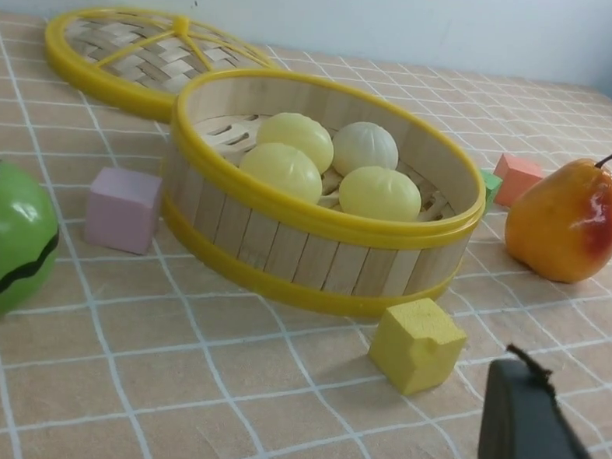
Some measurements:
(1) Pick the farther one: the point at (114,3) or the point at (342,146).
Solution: point at (114,3)
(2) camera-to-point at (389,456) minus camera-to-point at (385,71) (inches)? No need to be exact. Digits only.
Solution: -21
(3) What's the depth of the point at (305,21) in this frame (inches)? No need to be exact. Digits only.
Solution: 33
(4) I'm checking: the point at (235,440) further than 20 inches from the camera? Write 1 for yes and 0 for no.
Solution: 0
